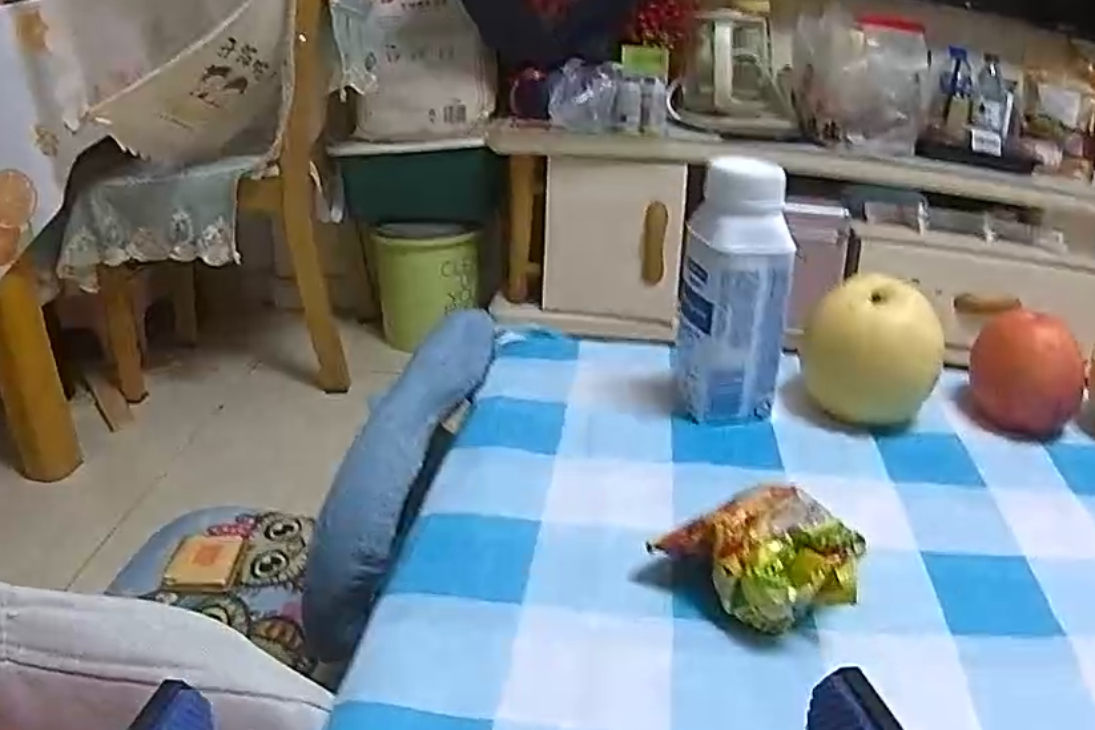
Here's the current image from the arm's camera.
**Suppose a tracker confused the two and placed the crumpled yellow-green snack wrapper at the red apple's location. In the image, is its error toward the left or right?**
right

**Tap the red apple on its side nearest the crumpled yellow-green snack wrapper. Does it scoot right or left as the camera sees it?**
right

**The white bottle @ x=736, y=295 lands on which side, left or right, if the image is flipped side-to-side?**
left

